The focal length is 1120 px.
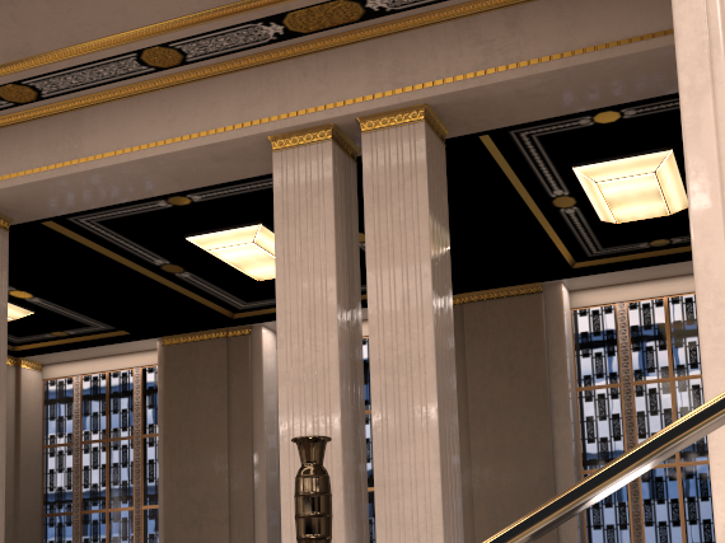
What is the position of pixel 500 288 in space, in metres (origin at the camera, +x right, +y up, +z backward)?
(2.21, -0.28, -18.13)

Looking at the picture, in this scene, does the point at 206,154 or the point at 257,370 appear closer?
the point at 206,154

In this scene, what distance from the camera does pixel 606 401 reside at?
17702mm

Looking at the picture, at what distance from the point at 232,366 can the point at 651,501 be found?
7511 mm

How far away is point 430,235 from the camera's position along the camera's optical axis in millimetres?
11497

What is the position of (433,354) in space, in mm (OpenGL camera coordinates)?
(699, -817, -11112)

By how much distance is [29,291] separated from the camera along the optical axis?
17413 mm

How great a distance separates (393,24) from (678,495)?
8859 mm

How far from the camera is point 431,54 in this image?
11.8 metres

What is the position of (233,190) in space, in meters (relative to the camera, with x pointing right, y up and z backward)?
(-1.61, 0.99, -14.26)

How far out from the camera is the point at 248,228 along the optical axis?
15.4 meters

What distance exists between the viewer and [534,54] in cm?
1141

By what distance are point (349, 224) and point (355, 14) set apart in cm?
211

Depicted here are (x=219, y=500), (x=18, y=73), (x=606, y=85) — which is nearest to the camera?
(x=606, y=85)

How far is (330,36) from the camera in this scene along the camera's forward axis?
12281mm

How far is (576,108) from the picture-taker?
477 inches

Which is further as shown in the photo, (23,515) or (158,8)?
(23,515)

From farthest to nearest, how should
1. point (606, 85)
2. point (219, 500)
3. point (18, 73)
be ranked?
point (219, 500), point (18, 73), point (606, 85)

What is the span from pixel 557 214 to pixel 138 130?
5.79 m

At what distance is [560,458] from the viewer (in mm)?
17134

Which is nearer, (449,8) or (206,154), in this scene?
(449,8)

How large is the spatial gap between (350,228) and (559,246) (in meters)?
5.23

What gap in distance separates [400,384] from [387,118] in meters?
2.81
